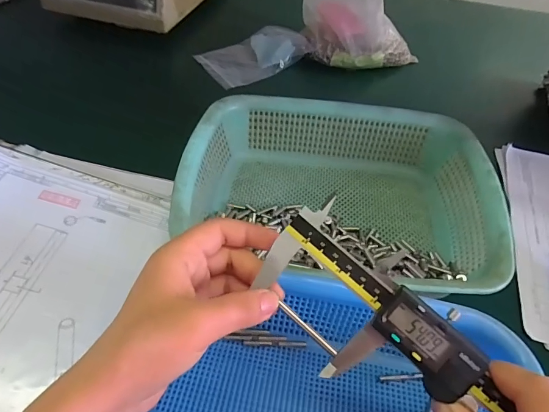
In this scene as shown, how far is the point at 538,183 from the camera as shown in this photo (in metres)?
0.482

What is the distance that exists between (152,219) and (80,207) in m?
0.065

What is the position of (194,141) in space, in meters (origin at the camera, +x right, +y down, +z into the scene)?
(-0.081, -0.066, 0.390)

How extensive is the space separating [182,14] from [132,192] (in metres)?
0.455

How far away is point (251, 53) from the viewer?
0.669 meters

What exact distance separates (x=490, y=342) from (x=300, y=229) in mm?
169

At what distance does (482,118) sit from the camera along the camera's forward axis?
2.081 ft

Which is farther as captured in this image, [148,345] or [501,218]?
[501,218]

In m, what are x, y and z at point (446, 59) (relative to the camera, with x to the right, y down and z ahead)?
(0.306, -0.261, 0.682)

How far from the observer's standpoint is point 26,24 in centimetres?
84.1

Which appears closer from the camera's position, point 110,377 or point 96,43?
point 110,377

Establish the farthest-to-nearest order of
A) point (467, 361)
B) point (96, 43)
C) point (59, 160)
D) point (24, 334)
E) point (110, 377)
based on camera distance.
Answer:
point (96, 43) → point (59, 160) → point (24, 334) → point (467, 361) → point (110, 377)

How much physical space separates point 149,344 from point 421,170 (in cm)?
37.6

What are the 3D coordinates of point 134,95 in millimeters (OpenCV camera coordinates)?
(-394, -310, 1078)

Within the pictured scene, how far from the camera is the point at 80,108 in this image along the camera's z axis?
3.435 ft

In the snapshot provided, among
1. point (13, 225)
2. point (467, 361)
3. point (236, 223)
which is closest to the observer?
point (467, 361)

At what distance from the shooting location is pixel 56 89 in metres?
0.982

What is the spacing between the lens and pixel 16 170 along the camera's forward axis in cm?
36.1

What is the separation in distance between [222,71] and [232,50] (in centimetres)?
6.5

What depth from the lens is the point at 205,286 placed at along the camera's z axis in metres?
0.239

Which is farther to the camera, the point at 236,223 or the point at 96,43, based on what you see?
the point at 96,43

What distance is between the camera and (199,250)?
0.224 m

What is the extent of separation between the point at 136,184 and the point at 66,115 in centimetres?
77.1
